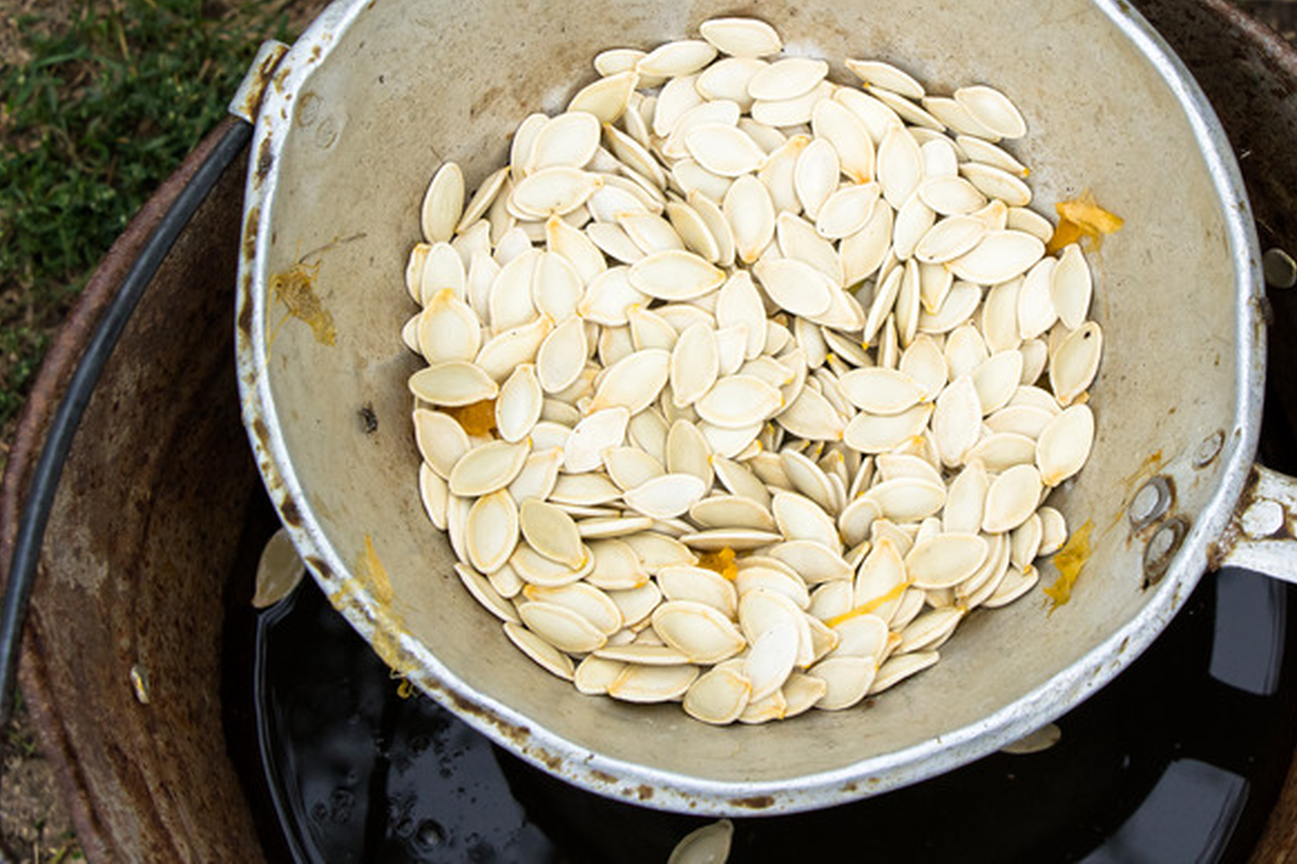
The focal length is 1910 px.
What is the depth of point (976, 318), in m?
0.436
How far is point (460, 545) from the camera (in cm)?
41.2
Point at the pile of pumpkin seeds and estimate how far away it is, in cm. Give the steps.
Pixel: (751, 373)
Endpoints: (456, 554), (1032, 199)
Size in pixels = √((1032 − 456)² + (554 − 199)²) = 677 px
True size ≈ 15.0 cm
Distance = focal length × true size / size in pixels = 1910 × 15.0 / 677 = 42.3 cm
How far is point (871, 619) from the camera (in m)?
0.403
